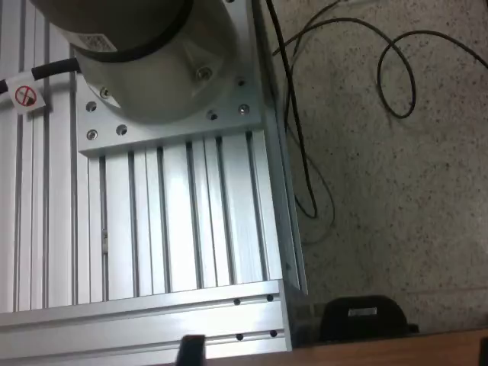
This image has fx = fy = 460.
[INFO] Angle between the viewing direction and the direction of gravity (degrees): 18°
